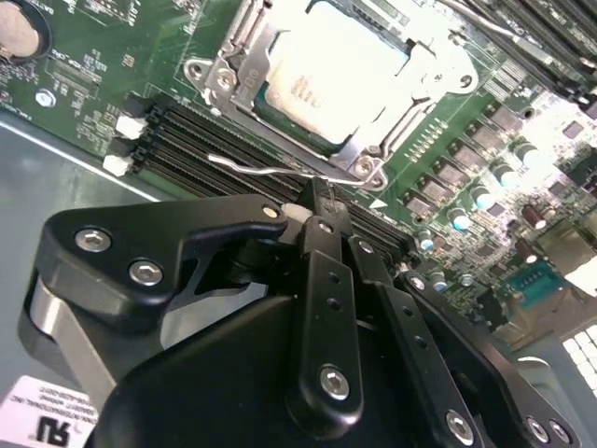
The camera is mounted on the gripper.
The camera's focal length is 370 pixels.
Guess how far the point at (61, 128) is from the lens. 16.9 cm.
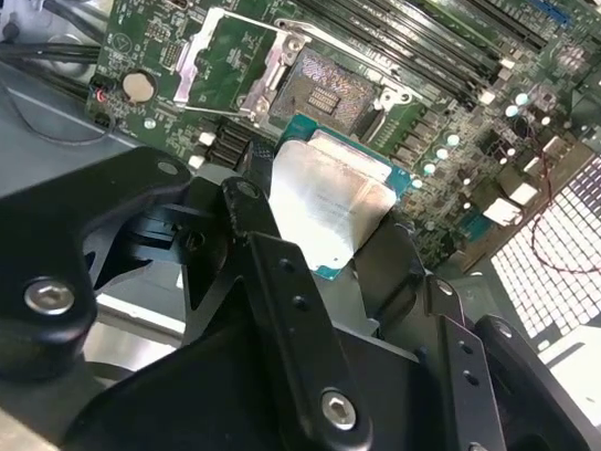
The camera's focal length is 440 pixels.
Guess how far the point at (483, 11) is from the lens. 25.3 cm.
